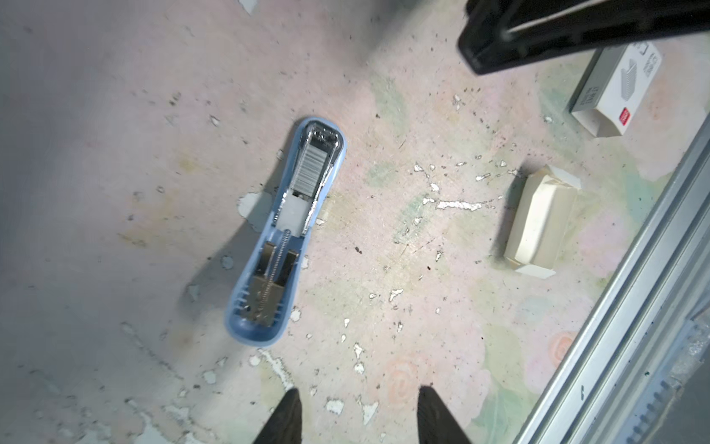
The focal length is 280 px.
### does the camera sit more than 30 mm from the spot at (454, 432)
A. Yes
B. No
A

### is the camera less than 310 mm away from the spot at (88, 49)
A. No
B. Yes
B

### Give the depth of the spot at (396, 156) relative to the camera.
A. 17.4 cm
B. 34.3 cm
A

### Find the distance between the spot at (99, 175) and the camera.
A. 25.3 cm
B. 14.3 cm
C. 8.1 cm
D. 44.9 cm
B

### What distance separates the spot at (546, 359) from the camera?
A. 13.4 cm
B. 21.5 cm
B

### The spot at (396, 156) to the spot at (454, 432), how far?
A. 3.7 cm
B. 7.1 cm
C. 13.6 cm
C

